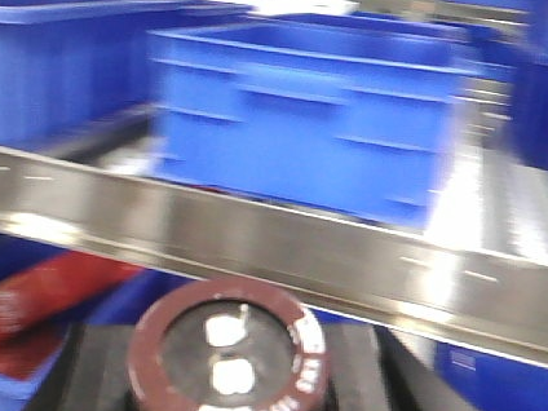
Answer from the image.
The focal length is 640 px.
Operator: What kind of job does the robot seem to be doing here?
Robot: Possibly picking or sorting items from bins
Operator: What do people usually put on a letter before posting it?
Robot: A postage stamp
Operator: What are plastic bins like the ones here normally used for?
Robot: They are normally used for storing, sorting and carrying items.
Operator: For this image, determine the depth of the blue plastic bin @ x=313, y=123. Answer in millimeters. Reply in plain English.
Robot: Estimated at 643 mm.
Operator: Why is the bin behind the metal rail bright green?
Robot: It isn't green; the bin behind the metal rail is blue.
